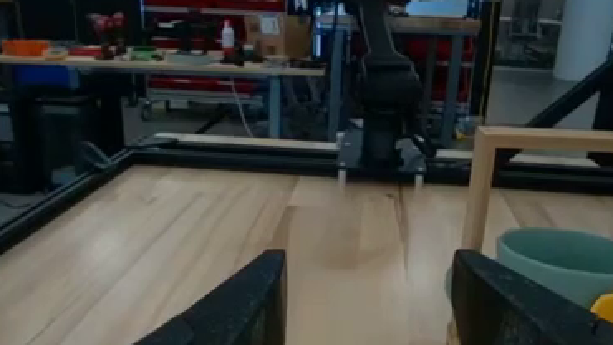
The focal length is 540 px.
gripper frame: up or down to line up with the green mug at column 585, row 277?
down
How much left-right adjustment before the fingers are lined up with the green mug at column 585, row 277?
5.0 in right
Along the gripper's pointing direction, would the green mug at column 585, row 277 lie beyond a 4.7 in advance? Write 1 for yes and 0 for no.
1
